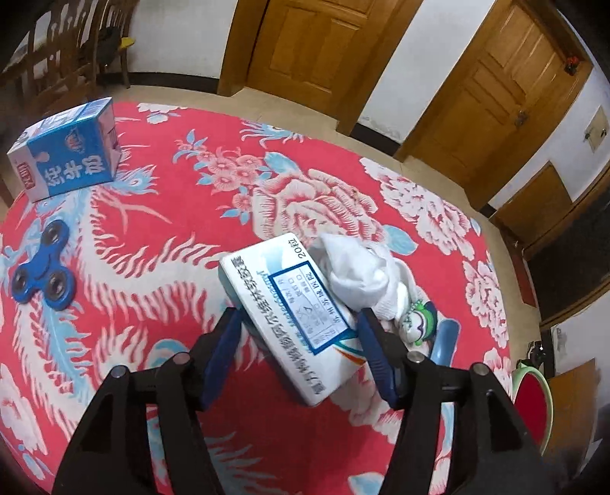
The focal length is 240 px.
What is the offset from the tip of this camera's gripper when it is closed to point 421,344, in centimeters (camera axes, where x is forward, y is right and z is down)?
(1.7, 8.8, 3.4)

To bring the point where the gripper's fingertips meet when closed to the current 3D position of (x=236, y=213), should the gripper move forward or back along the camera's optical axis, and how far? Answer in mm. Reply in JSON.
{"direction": "forward", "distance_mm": 32}

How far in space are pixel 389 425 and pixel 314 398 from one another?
0.220ft

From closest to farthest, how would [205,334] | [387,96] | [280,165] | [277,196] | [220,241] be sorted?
[205,334] < [220,241] < [277,196] < [280,165] < [387,96]

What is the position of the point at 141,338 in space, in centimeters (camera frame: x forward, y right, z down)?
(10.0, -8.8, 4.8)

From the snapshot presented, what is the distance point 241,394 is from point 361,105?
1.586 meters

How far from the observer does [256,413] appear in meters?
0.100

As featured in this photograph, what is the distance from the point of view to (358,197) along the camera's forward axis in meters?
0.215

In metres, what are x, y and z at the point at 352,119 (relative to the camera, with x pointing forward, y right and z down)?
(1.349, 0.334, -0.875)

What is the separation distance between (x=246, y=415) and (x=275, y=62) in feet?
6.235

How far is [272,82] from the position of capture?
142.8 centimetres

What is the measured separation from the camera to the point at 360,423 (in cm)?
10.9

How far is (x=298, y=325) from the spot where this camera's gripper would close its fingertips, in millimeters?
18

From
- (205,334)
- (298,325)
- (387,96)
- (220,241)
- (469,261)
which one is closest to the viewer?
(205,334)

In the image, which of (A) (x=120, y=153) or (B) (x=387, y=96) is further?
(B) (x=387, y=96)

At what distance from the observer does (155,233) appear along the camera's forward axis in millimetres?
134

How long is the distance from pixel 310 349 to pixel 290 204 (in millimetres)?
114

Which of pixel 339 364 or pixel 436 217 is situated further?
pixel 436 217

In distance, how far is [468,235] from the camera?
26.0 cm

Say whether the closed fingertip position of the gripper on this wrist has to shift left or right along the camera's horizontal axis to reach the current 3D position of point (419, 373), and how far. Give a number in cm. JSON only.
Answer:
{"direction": "right", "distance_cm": 4.1}

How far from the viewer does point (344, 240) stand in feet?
0.407

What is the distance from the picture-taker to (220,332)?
0.303ft

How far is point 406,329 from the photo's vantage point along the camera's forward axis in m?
0.131

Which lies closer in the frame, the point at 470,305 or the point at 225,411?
the point at 225,411

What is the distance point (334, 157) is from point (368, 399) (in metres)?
0.229

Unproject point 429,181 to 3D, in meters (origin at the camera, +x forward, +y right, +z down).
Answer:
(1.524, 0.961, -0.531)

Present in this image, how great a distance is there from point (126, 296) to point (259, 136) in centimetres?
19.5
